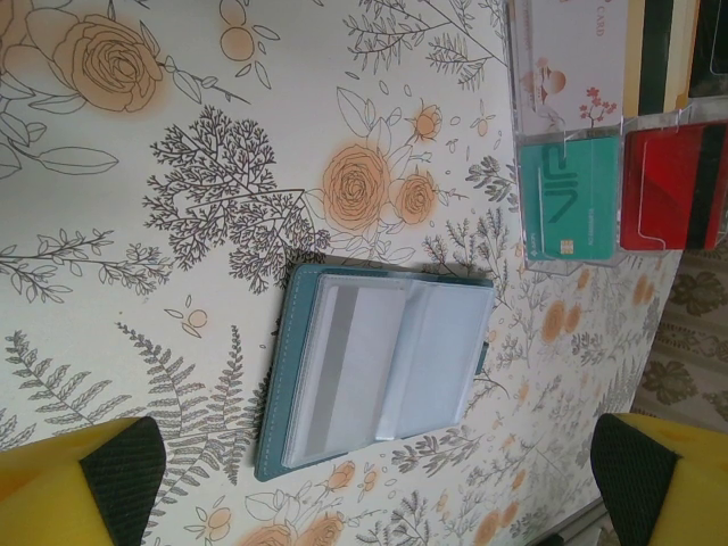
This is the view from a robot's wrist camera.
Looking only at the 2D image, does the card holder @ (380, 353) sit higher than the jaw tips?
yes
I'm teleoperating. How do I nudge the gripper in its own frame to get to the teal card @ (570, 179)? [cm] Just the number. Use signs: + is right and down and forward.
[12.4, -0.5, 20.6]
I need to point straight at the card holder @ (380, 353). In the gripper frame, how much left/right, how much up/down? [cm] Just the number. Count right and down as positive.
[0.4, 6.6]
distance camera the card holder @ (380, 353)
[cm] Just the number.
23.1
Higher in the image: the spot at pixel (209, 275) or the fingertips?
the spot at pixel (209, 275)
